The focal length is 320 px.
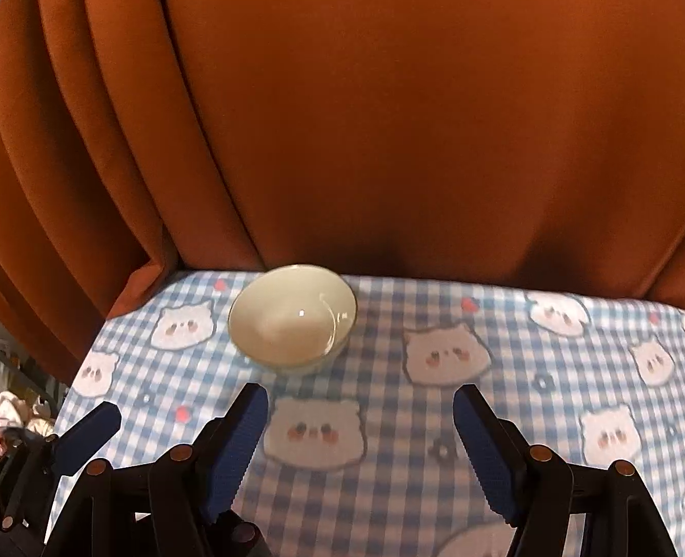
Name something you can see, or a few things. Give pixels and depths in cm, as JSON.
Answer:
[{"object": "small cream bowl", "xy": [291, 315], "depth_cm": 35.0}, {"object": "blue-and-white checked cloth", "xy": [542, 366], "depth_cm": 30.8}]

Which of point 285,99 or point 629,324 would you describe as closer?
point 285,99

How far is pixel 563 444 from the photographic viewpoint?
23.7cm

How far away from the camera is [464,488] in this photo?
227 mm

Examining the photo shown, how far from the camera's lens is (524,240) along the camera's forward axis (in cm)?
34.2

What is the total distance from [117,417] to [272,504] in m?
0.172

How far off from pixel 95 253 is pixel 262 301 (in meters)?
0.351

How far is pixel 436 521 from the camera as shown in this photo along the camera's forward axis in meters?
0.207

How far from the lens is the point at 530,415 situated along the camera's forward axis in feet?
0.880

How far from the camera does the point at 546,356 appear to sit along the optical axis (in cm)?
31.7

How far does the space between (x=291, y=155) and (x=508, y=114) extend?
0.217 metres

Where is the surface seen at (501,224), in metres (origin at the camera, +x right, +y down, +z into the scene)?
(0.183, -0.067, 0.333)

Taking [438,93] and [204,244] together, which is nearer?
[438,93]

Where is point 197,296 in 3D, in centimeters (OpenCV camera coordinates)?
(-21.3, 2.2, 42.8)

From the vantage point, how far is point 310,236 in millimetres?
392

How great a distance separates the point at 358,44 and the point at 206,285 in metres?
0.372

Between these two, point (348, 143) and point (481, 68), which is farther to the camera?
point (348, 143)

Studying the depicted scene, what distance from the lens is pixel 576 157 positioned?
0.243 m
